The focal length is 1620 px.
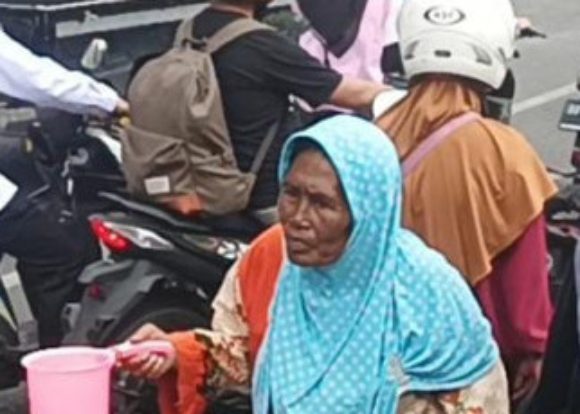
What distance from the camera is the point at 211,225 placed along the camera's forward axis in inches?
203

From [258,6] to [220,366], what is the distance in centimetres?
188

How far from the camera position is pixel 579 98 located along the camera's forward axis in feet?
21.7

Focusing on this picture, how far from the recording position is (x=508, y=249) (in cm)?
377

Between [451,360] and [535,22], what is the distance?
10.2 m

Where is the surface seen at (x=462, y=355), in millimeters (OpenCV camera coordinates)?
(327, 283, 3071)

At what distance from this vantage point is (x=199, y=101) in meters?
4.91

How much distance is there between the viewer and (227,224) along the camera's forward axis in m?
5.16

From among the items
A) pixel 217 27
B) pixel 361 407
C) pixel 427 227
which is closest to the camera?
pixel 361 407

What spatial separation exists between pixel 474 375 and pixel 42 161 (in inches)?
119

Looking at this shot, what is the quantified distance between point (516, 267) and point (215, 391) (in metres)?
0.80

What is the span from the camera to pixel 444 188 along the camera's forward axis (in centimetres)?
372

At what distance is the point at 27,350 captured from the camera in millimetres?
5357

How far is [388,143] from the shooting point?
3.13 m

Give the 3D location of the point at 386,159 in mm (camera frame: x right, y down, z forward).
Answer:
(184, -91, 3088)

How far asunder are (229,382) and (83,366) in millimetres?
338

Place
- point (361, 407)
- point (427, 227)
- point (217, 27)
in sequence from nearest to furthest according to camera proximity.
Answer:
point (361, 407) → point (427, 227) → point (217, 27)

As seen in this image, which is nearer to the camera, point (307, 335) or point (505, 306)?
point (307, 335)

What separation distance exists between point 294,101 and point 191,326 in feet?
2.61

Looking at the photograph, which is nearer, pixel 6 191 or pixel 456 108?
pixel 456 108

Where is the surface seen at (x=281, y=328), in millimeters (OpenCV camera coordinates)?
(-15, 234, 3124)

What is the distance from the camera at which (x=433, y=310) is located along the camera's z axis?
10.1ft
